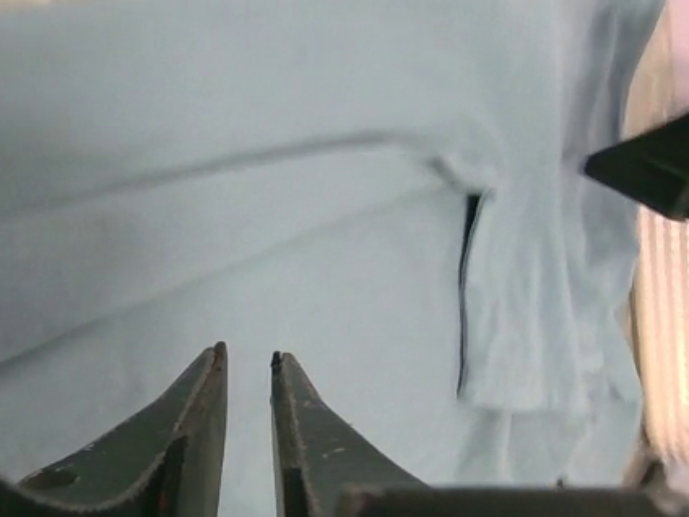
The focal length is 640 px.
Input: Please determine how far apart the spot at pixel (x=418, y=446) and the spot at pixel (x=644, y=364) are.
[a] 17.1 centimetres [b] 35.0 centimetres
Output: [b]
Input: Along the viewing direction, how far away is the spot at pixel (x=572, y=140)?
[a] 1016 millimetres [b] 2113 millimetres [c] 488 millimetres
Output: [c]
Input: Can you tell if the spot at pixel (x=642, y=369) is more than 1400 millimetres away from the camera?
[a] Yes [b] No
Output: [b]
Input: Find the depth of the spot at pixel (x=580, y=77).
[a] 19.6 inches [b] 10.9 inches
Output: [a]
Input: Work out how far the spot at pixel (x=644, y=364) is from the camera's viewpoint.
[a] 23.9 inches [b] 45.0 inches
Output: [a]
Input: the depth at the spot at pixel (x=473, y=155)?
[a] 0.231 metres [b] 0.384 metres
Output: [b]
